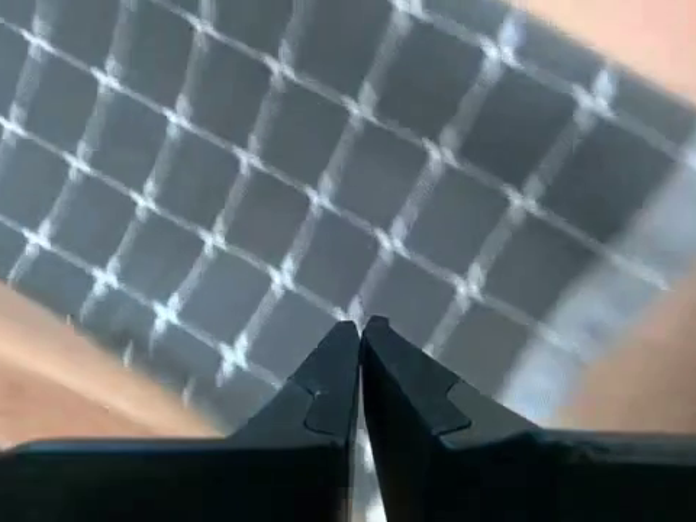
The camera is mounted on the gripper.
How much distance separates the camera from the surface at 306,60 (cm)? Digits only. 17.1
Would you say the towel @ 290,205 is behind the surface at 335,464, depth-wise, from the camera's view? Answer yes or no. Yes.
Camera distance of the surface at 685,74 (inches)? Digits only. 6.4
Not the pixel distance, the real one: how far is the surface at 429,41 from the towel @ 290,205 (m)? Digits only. 0.077
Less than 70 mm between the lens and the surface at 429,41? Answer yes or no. No.
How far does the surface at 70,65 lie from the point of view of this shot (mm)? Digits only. 178
